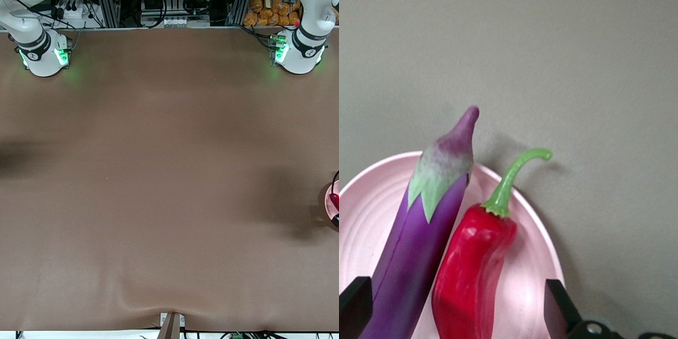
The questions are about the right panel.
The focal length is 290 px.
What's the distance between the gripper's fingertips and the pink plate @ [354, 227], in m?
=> 0.119
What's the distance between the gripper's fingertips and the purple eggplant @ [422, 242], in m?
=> 0.036
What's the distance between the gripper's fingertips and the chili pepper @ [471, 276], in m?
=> 0.013
